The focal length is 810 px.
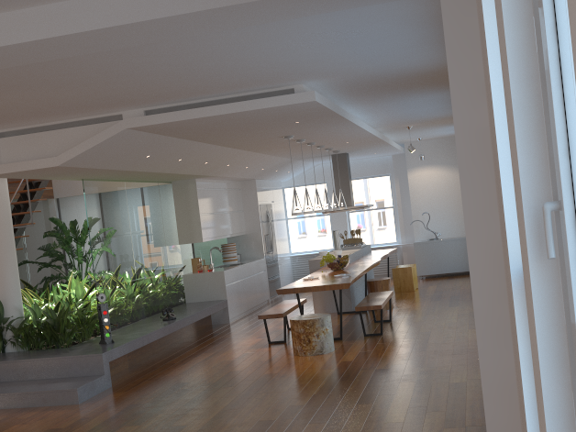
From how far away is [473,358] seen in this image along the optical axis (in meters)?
7.73

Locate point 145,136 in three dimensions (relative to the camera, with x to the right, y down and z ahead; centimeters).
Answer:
(-143, -80, 816)

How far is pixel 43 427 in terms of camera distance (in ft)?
22.5

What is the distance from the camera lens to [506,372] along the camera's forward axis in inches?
118

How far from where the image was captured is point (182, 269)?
12.6m

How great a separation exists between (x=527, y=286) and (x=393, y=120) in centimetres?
1015

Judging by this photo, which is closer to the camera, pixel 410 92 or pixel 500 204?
pixel 500 204

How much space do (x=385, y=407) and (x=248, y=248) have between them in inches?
350

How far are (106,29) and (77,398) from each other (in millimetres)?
4465

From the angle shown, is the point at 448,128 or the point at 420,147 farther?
the point at 420,147

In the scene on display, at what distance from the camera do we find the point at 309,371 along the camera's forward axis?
8008 millimetres

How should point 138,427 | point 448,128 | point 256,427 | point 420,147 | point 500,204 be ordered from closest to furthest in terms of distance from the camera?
point 500,204
point 256,427
point 138,427
point 448,128
point 420,147

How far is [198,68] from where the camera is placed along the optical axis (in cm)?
601

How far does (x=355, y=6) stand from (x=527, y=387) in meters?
2.59

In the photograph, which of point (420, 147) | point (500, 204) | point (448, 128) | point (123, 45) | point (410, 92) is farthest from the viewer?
point (420, 147)

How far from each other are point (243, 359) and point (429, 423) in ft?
12.4

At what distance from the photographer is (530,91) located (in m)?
1.43

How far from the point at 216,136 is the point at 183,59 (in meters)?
3.53

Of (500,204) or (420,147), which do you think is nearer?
(500,204)

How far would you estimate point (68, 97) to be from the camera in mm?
6612

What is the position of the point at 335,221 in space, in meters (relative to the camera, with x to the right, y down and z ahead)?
(1.00, 0.12, 17.20)

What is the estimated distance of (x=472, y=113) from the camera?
300cm

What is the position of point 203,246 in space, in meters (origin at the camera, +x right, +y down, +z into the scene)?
(-1.43, 0.51, 13.73)
